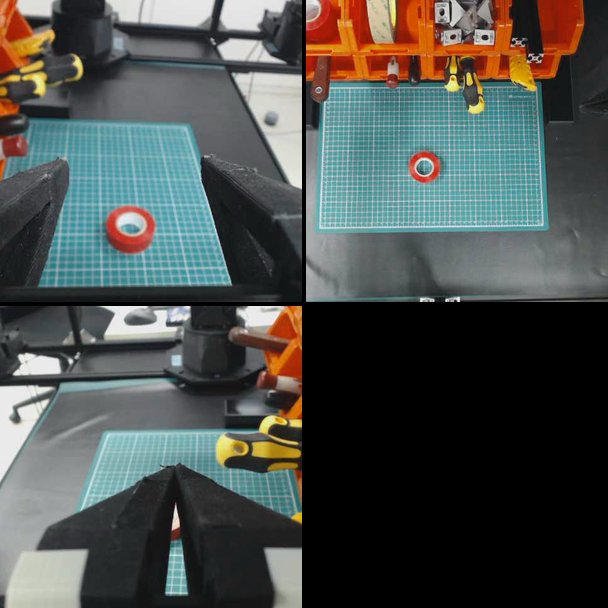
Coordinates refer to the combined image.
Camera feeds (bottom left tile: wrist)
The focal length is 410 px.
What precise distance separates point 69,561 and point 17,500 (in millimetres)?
485

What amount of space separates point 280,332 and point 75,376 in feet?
1.29

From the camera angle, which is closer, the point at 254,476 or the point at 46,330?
the point at 254,476

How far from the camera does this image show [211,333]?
2.162 ft

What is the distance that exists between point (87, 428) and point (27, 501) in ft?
0.53

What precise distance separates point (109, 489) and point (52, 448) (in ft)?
0.44

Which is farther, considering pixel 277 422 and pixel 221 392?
pixel 221 392

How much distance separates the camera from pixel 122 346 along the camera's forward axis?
0.86 metres

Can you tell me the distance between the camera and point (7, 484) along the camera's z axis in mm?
551

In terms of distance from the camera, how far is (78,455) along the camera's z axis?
1.920ft

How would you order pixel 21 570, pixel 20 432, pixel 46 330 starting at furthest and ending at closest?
pixel 46 330, pixel 20 432, pixel 21 570

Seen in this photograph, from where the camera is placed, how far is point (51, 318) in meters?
1.65

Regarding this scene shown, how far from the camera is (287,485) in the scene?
1.633 ft

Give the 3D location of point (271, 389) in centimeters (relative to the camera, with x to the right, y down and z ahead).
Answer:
(11.3, -6.4, 38.0)

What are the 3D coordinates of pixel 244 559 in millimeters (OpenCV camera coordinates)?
(15, 17, 66)

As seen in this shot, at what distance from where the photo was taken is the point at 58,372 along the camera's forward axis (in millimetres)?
821

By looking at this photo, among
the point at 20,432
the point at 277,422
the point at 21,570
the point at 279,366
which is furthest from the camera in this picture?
the point at 20,432

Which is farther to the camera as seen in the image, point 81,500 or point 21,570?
point 81,500

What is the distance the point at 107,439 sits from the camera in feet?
1.99

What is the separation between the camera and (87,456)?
582 mm

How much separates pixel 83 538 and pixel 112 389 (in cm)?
66.6

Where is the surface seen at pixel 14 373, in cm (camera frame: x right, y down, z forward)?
(-27.5, -16.9, 84.2)
